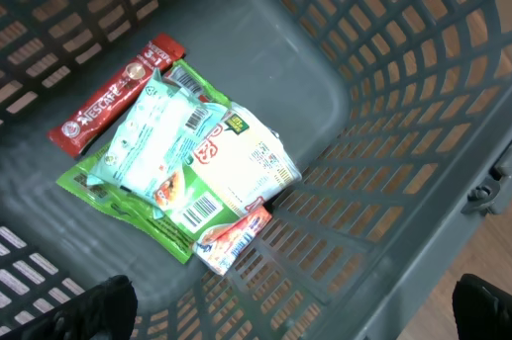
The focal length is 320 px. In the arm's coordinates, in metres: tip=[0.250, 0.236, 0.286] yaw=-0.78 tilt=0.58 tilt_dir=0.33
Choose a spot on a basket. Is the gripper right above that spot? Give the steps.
Basket: at (424, 119)
Spot straight below the gripper: (231, 228)
Error right in the image ~ 0.139 m
Error up in the image ~ 0.091 m
Image right, in the arm's axes = (cos(yaw), sin(yaw)) = (cos(-0.78), sin(-0.78)) = (0.711, -0.703)
Image up, in the arm's axes = (-sin(yaw), cos(yaw)) = (0.703, 0.711)
Move = error right * image right + error up * image up = 0.139 * (0.711, -0.703) + 0.091 * (0.703, 0.711) = (0.163, -0.033) m
Goal = tip + move = (0.250, 0.236) + (0.163, -0.033) = (0.413, 0.203) m
Distance to move = sqrt(0.163**2 + (-0.033)**2) = 0.166 m
Lined up (within 0.02 m)? 0.166 >= 0.02, so no
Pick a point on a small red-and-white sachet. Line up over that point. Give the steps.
Small red-and-white sachet: at (231, 236)
Spot straight below the gripper: (231, 228)
Error right in the image ~ 0.001 m
Error up in the image ~ -0.008 m
Image right, in the arm's axes = (cos(yaw), sin(yaw)) = (cos(-0.78), sin(-0.78)) = (0.711, -0.703)
Image up, in the arm's axes = (-sin(yaw), cos(yaw)) = (0.703, 0.711)
Move = error right * image right + error up * image up = 0.001 * (0.711, -0.703) + (-0.008) * (0.703, 0.711) = (-0.005, -0.006) m
Goal = tip + move = (0.250, 0.236) + (-0.005, -0.006) = (0.245, 0.230) m
Distance to move = sqrt((-0.005)**2 + (-0.006)**2) = 0.008 m
Lined up before moving (within 0.02 m)? 0.008 < 0.02, so yes
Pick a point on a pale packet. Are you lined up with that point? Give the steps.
Pale packet: at (157, 138)
Spot straight below the gripper: (231, 228)
Error right in the image ~ -0.067 m
Error up in the image ~ 0.081 m
Image right, in the arm's axes = (cos(yaw), sin(yaw)) = (cos(-0.78), sin(-0.78)) = (0.711, -0.703)
Image up, in the arm's axes = (-sin(yaw), cos(yaw)) = (0.703, 0.711)
Move = error right * image right + error up * image up = -0.067 * (0.711, -0.703) + 0.081 * (0.703, 0.711) = (0.009, 0.105) m
Goal = tip + move = (0.250, 0.236) + (0.009, 0.105) = (0.259, 0.341) m
Distance to move = sqrt(0.009**2 + 0.105**2) = 0.105 m
Lined up (within 0.02 m)? 0.105 >= 0.02, so no
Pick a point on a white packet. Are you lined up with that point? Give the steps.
White packet: at (251, 157)
Spot straight below the gripper: (231, 228)
Error right in the image ~ 0.012 m
Error up in the image ~ 0.061 m
Image right, in the arm's axes = (cos(yaw), sin(yaw)) = (cos(-0.78), sin(-0.78)) = (0.711, -0.703)
Image up, in the arm's axes = (-sin(yaw), cos(yaw)) = (0.703, 0.711)
Move = error right * image right + error up * image up = 0.012 * (0.711, -0.703) + 0.061 * (0.703, 0.711) = (0.051, 0.035) m
Goal = tip + move = (0.250, 0.236) + (0.051, 0.035) = (0.301, 0.271) m
Distance to move = sqrt(0.051**2 + 0.035**2) = 0.062 m
Lined up (within 0.02 m)? 0.062 >= 0.02, so no
